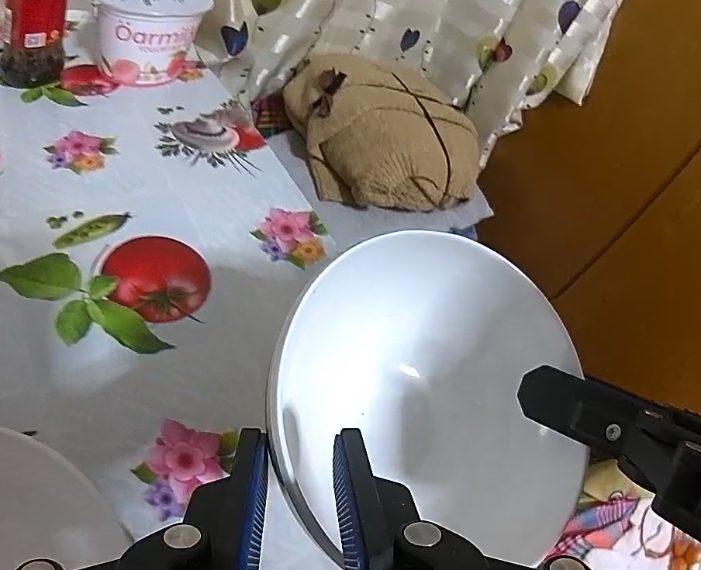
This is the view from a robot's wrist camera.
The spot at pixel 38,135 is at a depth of 11.9 in.
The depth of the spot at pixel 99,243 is 10.5 in.
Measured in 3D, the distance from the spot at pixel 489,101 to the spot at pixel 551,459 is 30.5 in.
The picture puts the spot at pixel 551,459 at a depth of 6.0 in.
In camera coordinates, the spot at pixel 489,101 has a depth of 31.3 in.
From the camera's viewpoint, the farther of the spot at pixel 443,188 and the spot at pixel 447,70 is the spot at pixel 447,70.
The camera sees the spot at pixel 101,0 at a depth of 12.5 in.
